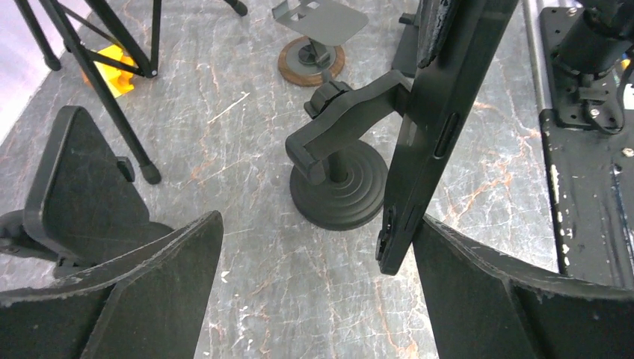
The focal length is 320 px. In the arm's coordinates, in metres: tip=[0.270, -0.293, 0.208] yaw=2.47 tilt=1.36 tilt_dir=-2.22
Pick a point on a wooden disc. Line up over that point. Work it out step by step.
Wooden disc: at (304, 80)
Going straight down, the gripper lands at: (347, 287)
Error right in the picture ≈ -0.044 m
Error up in the picture ≈ 0.269 m
Picture right, in the arm's axes = (cos(yaw), sin(yaw)) = (cos(2.47), sin(2.47)) = (-0.783, 0.622)
Picture up, in the arm's axes = (-sin(yaw), cos(yaw)) = (-0.622, -0.783)
Move = error right × picture right + error up × picture up = -0.044 × (-0.783, 0.622) + 0.269 × (-0.622, -0.783) = (-0.133, -0.238) m
Goal = tip + move = (0.270, -0.293) + (-0.133, -0.238) = (0.137, -0.531) m
Length of the move = √((-0.133)² + (-0.238)²) = 0.273 m
Lined up before the move (within 0.02 m)? 0.273 ≥ 0.02, so no
